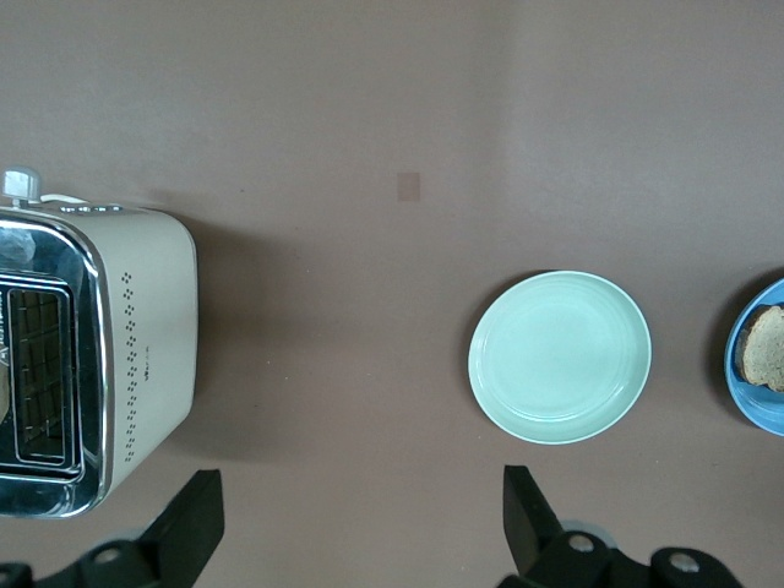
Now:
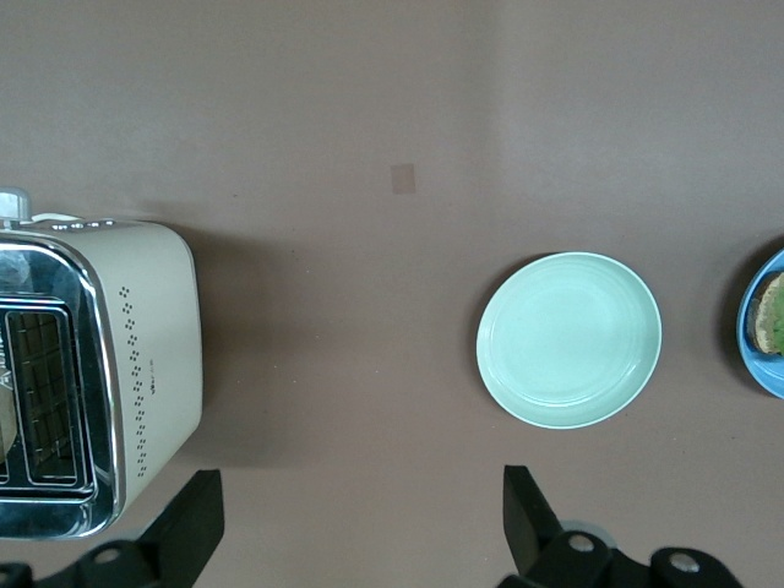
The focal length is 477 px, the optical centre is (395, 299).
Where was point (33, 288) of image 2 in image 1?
[37, 267]
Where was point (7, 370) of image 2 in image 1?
[5, 346]
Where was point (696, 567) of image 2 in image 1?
on the gripper
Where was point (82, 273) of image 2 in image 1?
[87, 256]
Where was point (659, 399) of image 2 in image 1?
[644, 422]
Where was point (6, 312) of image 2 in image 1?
[9, 290]
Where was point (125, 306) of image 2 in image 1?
[126, 292]
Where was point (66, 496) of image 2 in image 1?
[52, 476]
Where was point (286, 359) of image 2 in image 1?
[279, 355]
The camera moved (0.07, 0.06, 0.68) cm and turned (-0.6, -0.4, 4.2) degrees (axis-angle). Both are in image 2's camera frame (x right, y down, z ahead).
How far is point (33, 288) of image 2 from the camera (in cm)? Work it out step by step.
Match in image 1: (37, 267)
Lens distortion: small
Corrected for the turn = (37, 267) rotated by (0.6, 0.4, -4.2) degrees = (40, 288)
Shift in x = 40 - 33 = 7 px, too small to triangulate
Depth by eye: about 33.1 cm
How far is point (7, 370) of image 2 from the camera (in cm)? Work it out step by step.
Match in image 1: (5, 346)
Lens distortion: small
Corrected for the turn = (5, 346) rotated by (0.6, 0.4, -4.2) degrees = (15, 369)
Shift in x = 15 - 7 = 8 px, too small to triangulate
Depth by eye: about 34.7 cm
